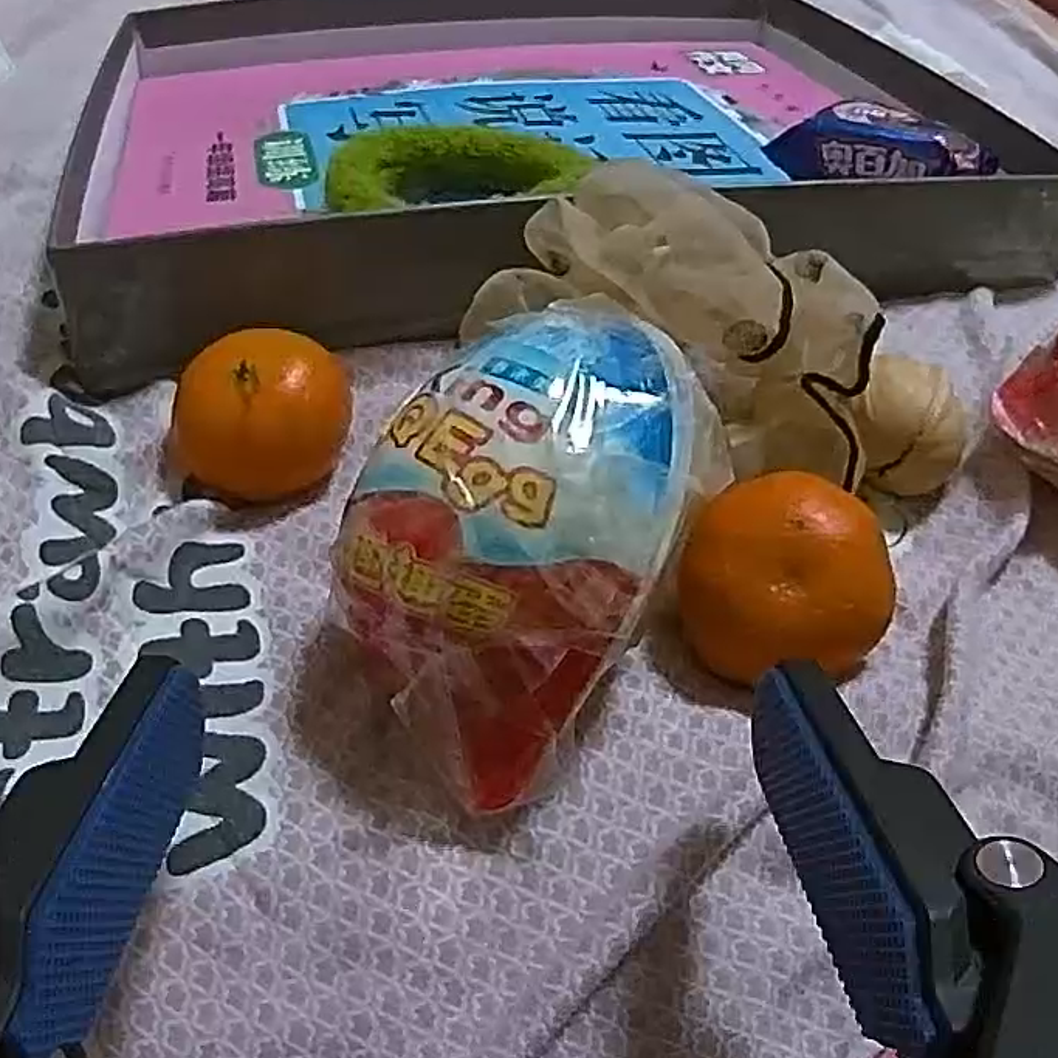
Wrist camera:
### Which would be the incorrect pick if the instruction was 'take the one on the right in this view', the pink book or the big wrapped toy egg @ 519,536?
the pink book

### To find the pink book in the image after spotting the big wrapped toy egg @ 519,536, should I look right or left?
left

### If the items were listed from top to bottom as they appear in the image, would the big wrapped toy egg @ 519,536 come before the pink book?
no

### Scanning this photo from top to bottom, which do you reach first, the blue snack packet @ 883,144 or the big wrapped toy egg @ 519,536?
the blue snack packet

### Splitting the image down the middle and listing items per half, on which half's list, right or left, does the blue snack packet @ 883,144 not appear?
left

